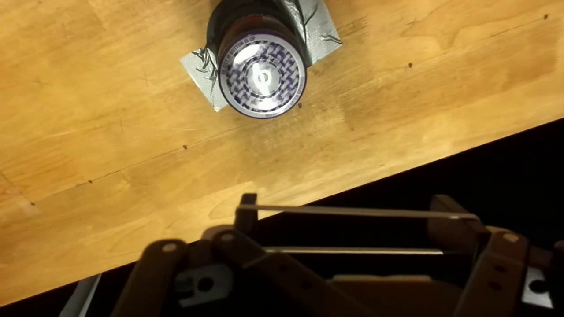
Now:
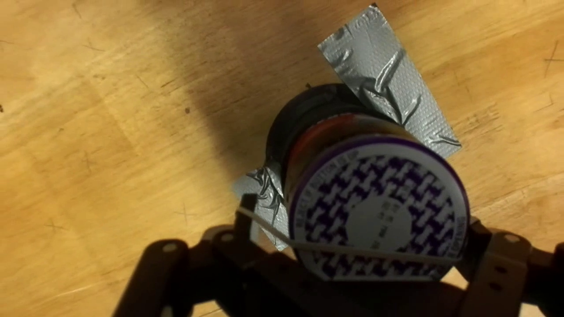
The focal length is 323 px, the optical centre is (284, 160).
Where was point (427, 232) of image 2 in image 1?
[286, 83]
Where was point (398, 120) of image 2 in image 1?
[301, 21]
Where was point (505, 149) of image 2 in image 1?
[370, 49]
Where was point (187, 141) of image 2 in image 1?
[145, 22]
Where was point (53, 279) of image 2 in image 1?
[43, 124]
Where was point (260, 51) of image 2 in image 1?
out of view
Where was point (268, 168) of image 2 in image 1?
[208, 48]
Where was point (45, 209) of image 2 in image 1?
[31, 68]
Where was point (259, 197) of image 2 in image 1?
[201, 70]
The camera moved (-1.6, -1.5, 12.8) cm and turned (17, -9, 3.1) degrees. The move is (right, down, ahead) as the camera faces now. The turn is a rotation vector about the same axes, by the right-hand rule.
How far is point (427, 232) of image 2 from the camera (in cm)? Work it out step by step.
In image 1: (286, 83)
Lens distortion: small
Without the rotation = (286, 83) rotated by (-17, 9, -3.1) degrees = (335, 179)
Disparity in x = 335 − 427 = -92 px
Pixels from centre = 335 − 284 = 51 px
Depth = (focal length × move right − pixels from centre × move ahead) ÷ disparity = (323 × (-1.6) − 51 × 12.8) ÷ (-92) = (-516.8 − 652.8) ÷ (-92) = -1169.6 ÷ (-92) = 12.7 cm
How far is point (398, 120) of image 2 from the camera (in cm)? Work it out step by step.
In image 1: (301, 21)
Lens distortion: small
Without the rotation = (301, 21) rotated by (-17, 9, -3.1) degrees = (345, 121)
Disparity in x = 345 − 398 = -53 px
Pixels from centre = 345 − 284 = 61 px
Depth = (focal length × move right − pixels from centre × move ahead) ÷ disparity = (323 × (-1.6) − 61 × 12.8) ÷ (-53) = (-516.8 − 780.8) ÷ (-53) = -1297.6 ÷ (-53) = 24.5 cm
